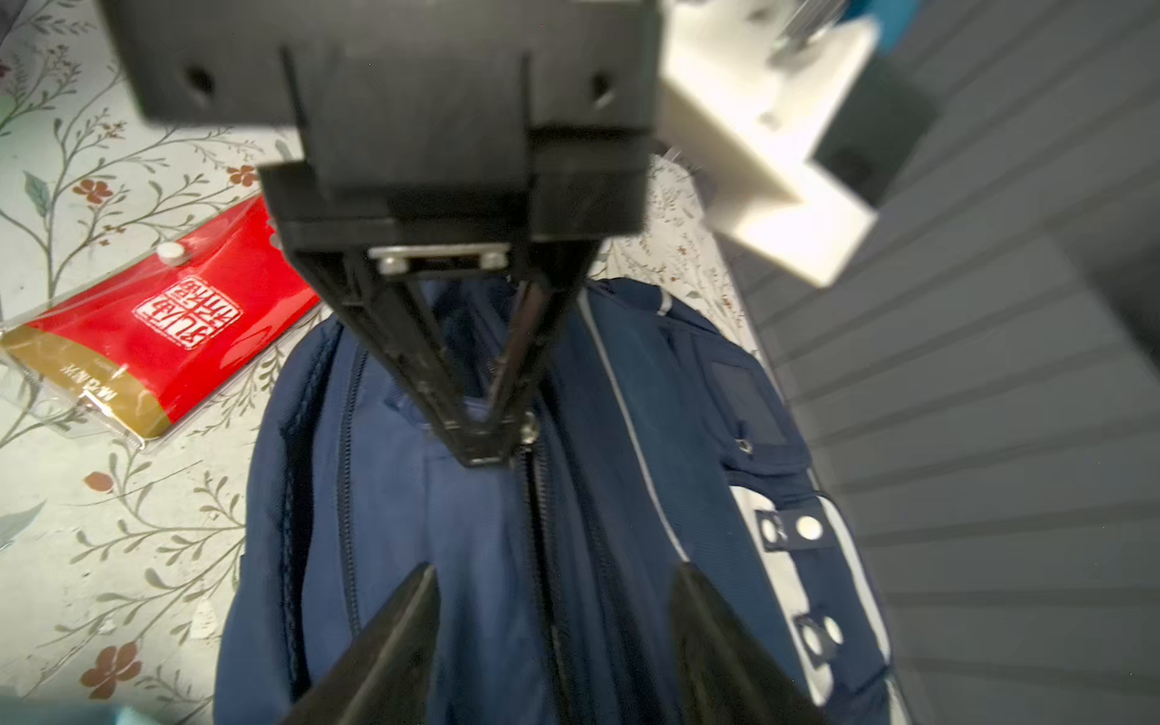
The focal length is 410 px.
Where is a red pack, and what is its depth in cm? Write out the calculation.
Location: (139, 345)
Edge pixels: (128, 267), (202, 400)
Size in pixels = √((202 - 128)² + (400 - 267)²) = 152 px
Physical size ≈ 8.5 cm
Distance from the camera = focal length · physical size / size in pixels = 410 · 8.5 / 152 = 22.9 cm
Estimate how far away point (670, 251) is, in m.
0.549
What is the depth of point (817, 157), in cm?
9.1
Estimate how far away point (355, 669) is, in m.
0.062
